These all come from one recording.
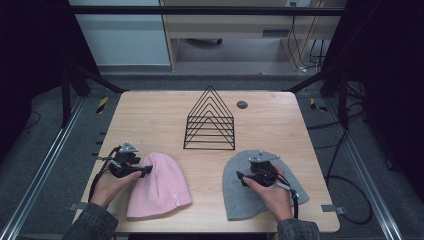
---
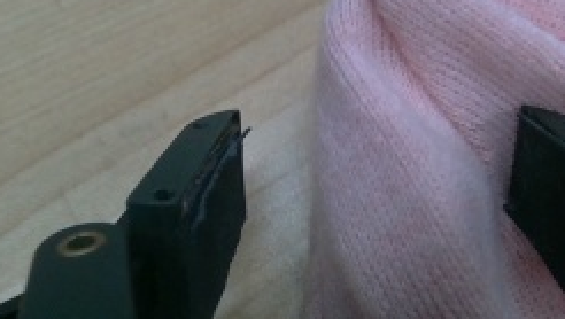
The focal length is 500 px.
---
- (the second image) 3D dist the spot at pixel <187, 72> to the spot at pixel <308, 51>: 33 millimetres.
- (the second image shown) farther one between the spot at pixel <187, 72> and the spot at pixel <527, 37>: The spot at pixel <187, 72>.
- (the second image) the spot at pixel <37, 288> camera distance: 61 millimetres.
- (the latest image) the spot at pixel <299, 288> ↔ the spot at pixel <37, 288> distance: 68 millimetres.
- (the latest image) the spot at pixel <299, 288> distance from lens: 119 millimetres.
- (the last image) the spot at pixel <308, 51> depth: 136 millimetres.
